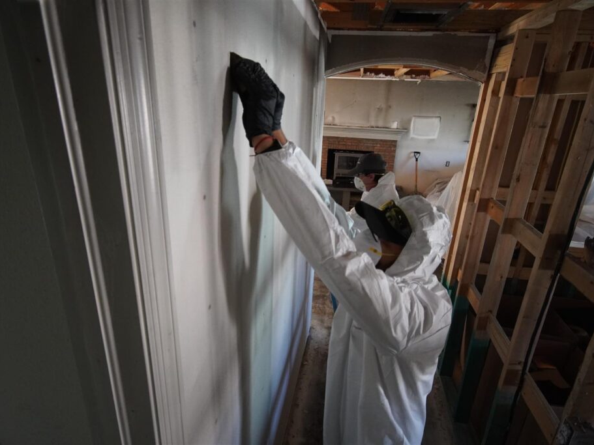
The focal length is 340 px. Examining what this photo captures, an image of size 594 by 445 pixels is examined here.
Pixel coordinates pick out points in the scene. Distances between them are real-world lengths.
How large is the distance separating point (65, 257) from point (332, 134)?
248 inches

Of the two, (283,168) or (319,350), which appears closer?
(283,168)

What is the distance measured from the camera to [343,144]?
6.54 metres

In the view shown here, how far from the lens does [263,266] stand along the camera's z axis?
125cm

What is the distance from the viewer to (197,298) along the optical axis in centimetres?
71

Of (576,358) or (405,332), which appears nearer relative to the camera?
(405,332)

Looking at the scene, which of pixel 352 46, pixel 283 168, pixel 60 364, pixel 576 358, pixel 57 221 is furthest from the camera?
pixel 352 46

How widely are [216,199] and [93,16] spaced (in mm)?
449

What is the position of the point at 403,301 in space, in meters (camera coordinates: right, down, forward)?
(0.33, 0.25, 1.05)

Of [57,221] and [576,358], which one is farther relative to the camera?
[576,358]

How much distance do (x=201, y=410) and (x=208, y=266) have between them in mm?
334

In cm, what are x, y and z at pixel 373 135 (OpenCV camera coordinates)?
(144, -163, 633)

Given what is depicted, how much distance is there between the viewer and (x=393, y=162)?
646cm

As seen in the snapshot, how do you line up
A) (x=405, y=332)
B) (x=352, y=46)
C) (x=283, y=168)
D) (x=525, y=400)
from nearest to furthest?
1. (x=283, y=168)
2. (x=405, y=332)
3. (x=525, y=400)
4. (x=352, y=46)

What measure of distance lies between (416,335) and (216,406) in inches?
25.5

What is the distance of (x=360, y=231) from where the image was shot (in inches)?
62.0

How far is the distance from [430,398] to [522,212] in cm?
139

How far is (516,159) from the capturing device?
7.82 ft

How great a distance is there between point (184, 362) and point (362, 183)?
161 centimetres

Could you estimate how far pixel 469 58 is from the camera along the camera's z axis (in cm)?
225

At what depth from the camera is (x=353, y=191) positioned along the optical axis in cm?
643

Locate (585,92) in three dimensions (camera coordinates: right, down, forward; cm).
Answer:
(114, -51, 132)

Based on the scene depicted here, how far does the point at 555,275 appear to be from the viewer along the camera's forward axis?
1395 mm
